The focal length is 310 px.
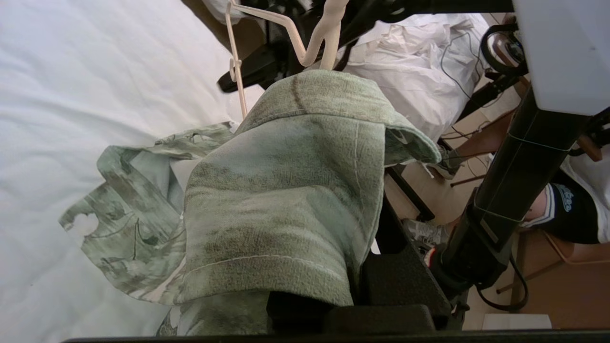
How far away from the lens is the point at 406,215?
62.30 inches

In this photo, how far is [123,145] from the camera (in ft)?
1.471

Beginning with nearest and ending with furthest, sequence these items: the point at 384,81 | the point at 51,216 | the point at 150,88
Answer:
1. the point at 51,216
2. the point at 150,88
3. the point at 384,81

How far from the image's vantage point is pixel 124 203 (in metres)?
0.417

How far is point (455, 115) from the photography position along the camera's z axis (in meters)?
1.087

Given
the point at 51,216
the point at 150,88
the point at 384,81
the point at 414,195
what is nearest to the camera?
the point at 51,216

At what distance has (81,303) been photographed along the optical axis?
1.159 feet

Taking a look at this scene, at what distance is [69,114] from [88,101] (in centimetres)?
3.3

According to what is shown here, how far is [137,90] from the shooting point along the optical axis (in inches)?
19.67

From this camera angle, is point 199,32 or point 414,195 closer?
point 199,32

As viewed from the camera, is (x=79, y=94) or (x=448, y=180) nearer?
(x=79, y=94)

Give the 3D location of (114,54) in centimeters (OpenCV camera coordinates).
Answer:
(-31.4, -20.1, 50.6)

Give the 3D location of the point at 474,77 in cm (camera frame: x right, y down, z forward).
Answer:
(62.5, -36.4, 113.5)

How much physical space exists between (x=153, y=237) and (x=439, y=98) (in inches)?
37.81

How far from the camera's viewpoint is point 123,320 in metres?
0.360

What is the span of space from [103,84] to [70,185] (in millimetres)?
172

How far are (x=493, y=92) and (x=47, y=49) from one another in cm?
144.2

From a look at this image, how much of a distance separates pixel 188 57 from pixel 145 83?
0.335ft

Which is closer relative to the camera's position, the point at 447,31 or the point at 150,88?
the point at 150,88

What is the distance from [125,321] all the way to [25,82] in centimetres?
35.8

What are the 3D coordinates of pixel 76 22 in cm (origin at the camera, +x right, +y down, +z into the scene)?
(-37.0, -24.9, 49.7)

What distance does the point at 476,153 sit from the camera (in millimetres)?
1633

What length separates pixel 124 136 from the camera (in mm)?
454
